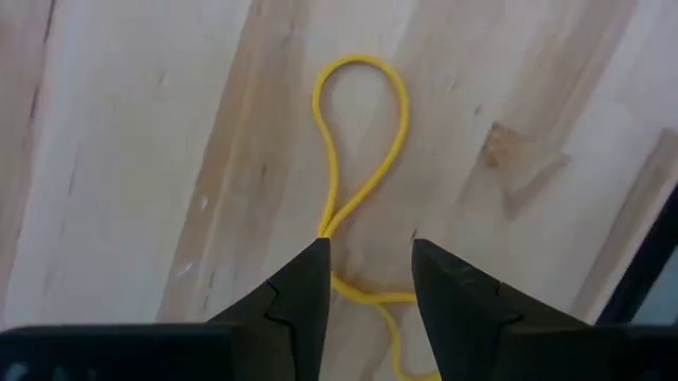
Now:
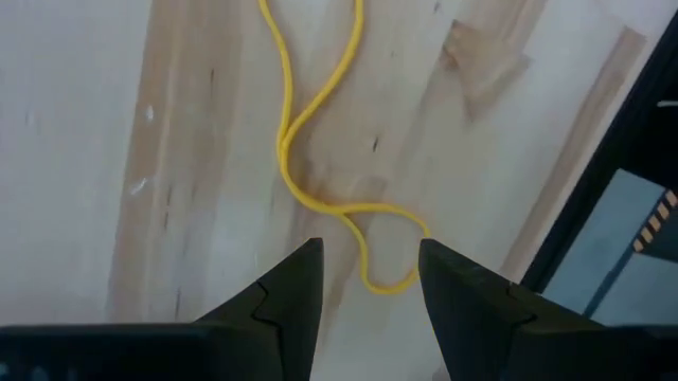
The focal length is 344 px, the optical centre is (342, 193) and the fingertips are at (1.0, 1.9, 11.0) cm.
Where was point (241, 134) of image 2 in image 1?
[285, 225]
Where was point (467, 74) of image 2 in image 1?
[507, 170]
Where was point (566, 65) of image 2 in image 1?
[606, 163]
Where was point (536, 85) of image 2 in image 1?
[577, 179]
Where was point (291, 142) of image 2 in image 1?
[333, 231]
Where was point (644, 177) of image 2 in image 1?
out of view
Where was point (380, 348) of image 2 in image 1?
out of view
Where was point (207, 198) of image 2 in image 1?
[246, 283]
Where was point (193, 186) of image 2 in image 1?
[234, 272]
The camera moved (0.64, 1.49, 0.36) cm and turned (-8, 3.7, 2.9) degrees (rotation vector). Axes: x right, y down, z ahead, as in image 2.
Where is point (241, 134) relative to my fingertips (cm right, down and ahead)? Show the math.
Same point in image 1: (285, 225)
Lens distortion: small
Without the rotation = (285, 225) rotated by (8, -3.7, -2.9) degrees = (263, 180)
Disparity in y = 180 − 134 = 46 px
Pixels from centre = 180 − 193 = -13 px
Depth = (focal length × move down − pixels from centre × move ahead) ÷ disparity = (344 × 1.49 − (-13) × 0.36) ÷ 46 = (512.56 − (-4.68)) ÷ 46 = 517.24 ÷ 46 = 11.2 cm
Right of the camera = (x − centre x) × depth ÷ focal length = (241 − 342) × 11.2 ÷ 344 = -3.3 cm
Down from the camera = (y − centre y) × depth ÷ focal length = (134 − 193) × 11.2 ÷ 344 = -1.9 cm
From the fingertips = (right, down, depth) − fingertips = (-3.3, -1.9, 11.2) − (1.0, 1.9, 11.0) = (-4.3, -3.8, 0.2) cm
Between the fingers? no
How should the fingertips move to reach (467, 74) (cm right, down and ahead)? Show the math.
Same point in image 1: (507, 170)
Lens distortion: small
Without the rotation = (507, 170) rotated by (8, -3.7, -2.9) degrees = (481, 115)
Disparity in y = 115 − 74 = 41 px
Pixels from centre = 115 − 193 = -78 px
Depth = (focal length × move down − pixels from centre × move ahead) ÷ disparity = (344 × 1.49 − (-78) × 0.36) ÷ 41 = (512.56 − (-28.08)) ÷ 41 = 540.64 ÷ 41 = 13.2 cm
Right of the camera = (x − centre x) × depth ÷ focal length = (467 − 342) × 13.2 ÷ 344 = 4.8 cm
Down from the camera = (y − centre y) × depth ÷ focal length = (74 − 193) × 13.2 ÷ 344 = -4.6 cm
From the fingertips = (right, down, depth) − fingertips = (4.8, -4.6, 13.2) − (1.0, 1.9, 11.0) = (3.8, -6.5, 2.2) cm
Between the fingers? no
